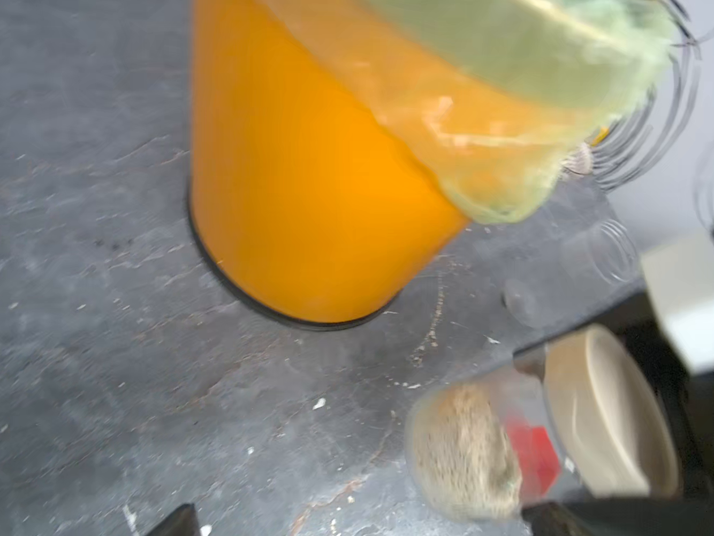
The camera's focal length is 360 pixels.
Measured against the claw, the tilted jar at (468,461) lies right.
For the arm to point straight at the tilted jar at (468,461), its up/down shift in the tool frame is 2.7in down.
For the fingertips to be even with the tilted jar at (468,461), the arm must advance 3.1in.
